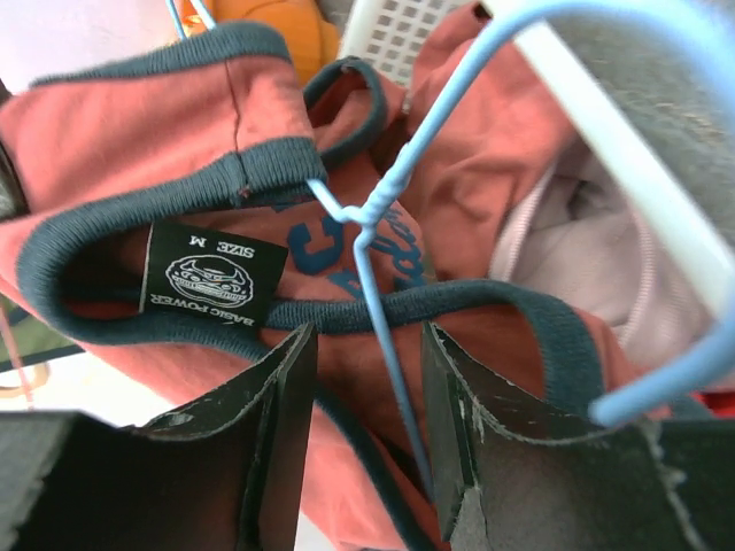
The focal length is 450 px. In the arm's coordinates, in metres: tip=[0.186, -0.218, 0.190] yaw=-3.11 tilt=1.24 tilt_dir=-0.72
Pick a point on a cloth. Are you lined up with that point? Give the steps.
Cloth: pixel (116, 146)
Going straight down, the gripper lands at: (607, 297)
Offset right in the image ~ -0.039 m
Offset up in the image ~ 0.061 m
Image right, in the arm's axes = (cos(yaw), sin(yaw)) = (cos(-3.11), sin(-3.11)) = (-1.000, -0.032)
Image up, in the arm's axes = (-sin(yaw), cos(yaw)) = (0.032, -1.000)
Move = offset right * image right + offset up * image up = -0.039 * (-1.000, -0.032) + 0.061 * (0.032, -1.000) = (0.041, -0.060) m
New position = tip + move = (0.186, -0.218) + (0.041, -0.060) = (0.227, -0.278) m
Distance to move = sqrt(0.041**2 + (-0.060)**2) = 0.073 m
Lined up (within 0.02 m)? 0.073 >= 0.02, so no
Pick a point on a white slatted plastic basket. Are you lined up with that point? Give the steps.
White slatted plastic basket: pixel (386, 31)
Going straight down, the gripper lands at: (607, 297)
Offset right in the image ~ -0.162 m
Offset up in the image ~ 0.154 m
Image right, in the arm's axes = (cos(yaw), sin(yaw)) = (cos(-3.11), sin(-3.11)) = (-1.000, -0.032)
Image up, in the arm's axes = (-sin(yaw), cos(yaw)) = (0.032, -1.000)
Move = offset right * image right + offset up * image up = -0.162 * (-1.000, -0.032) + 0.154 * (0.032, -1.000) = (0.167, -0.149) m
New position = tip + move = (0.186, -0.218) + (0.167, -0.149) = (0.353, -0.367) m
Distance to move = sqrt(0.167**2 + (-0.149)**2) = 0.224 m
Lined up (within 0.02 m)? 0.224 >= 0.02, so no
